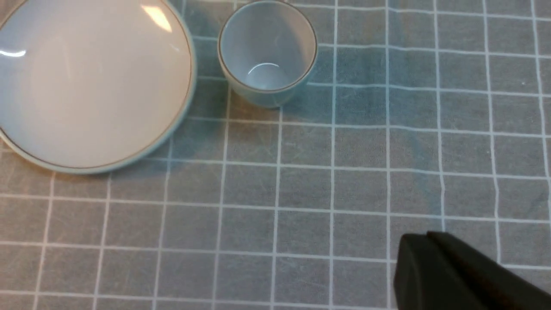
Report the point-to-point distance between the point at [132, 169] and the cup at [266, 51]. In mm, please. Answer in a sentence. The actual distance between the point at [132, 169] and the cup at [266, 51] is close to 158 mm.
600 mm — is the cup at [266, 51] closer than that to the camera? yes
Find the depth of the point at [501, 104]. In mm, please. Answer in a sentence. The depth of the point at [501, 104] is 368 mm.
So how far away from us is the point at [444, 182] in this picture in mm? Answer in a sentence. The z-distance from the camera to the point at [444, 182] is 350 mm.
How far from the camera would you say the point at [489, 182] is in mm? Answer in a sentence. From where the picture was taken, the point at [489, 182] is about 352 mm away.
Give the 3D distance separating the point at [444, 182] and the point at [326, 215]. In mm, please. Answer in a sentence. The distance from the point at [444, 182] to the point at [326, 215] is 110 mm.
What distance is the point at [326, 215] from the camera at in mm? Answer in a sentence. The range from the camera to the point at [326, 215] is 342 mm.
